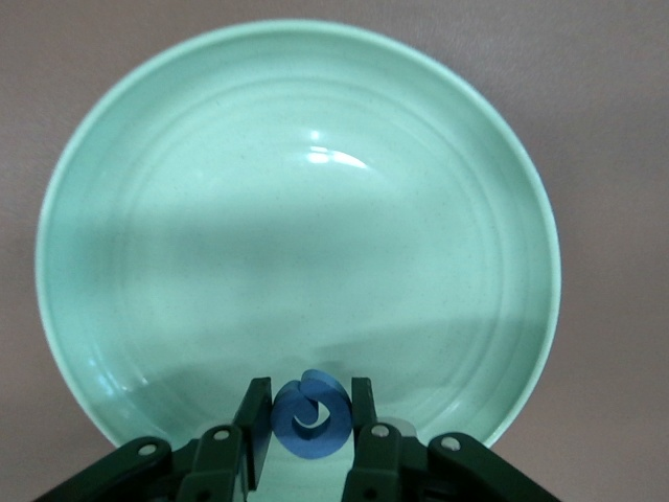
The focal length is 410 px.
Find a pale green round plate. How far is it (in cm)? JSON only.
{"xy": [291, 198], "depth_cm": 16.4}
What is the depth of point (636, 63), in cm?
15.5
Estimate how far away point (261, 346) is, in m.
0.178
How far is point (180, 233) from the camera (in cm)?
16.8
